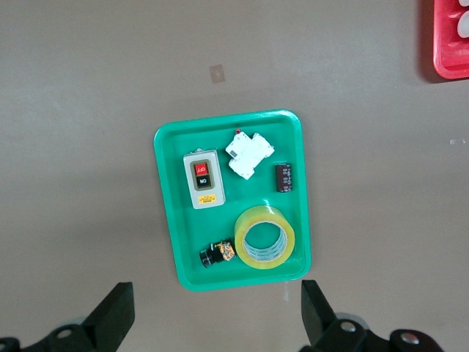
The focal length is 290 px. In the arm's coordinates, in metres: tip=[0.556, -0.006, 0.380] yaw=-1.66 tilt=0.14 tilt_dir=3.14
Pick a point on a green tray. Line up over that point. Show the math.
Green tray: at (194, 229)
Where the gripper would land: (228, 166)
Offset right in the image ≈ -0.071 m
Offset up in the image ≈ -0.125 m
Image right, in the arm's axes = (cos(yaw), sin(yaw)) = (cos(-1.66), sin(-1.66)) = (-0.089, -0.996)
Image up, in the arm's axes = (-sin(yaw), cos(yaw)) = (0.996, -0.089)
Move = offset right · image right + offset up · image up = -0.071 · (-0.089, -0.996) + (-0.125) · (0.996, -0.089) = (-0.118, 0.082) m
Target = tip + move = (0.556, -0.006) + (-0.118, 0.082) = (0.438, 0.076) m
Length of the move = √((-0.118)² + 0.082²) = 0.144 m
Lined up before the move (within 0.02 m)? 0.144 ≥ 0.02, so no
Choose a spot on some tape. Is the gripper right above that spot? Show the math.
Tape: at (259, 258)
Where the gripper would land: (228, 166)
Offset right in the image ≈ 0.055 m
Offset up in the image ≈ -0.170 m
Image right, in the arm's axes = (cos(yaw), sin(yaw)) = (cos(-1.66), sin(-1.66)) = (-0.089, -0.996)
Image up, in the arm's axes = (-sin(yaw), cos(yaw)) = (0.996, -0.089)
Move = offset right · image right + offset up · image up = 0.055 · (-0.089, -0.996) + (-0.170) · (0.996, -0.089) = (-0.174, -0.040) m
Target = tip + move = (0.556, -0.006) + (-0.174, -0.040) = (0.382, -0.046) m
Length of the move = √((-0.174)² + (-0.040)²) = 0.179 m
Lined up (within 0.02 m)? 0.179 ≥ 0.02, so no
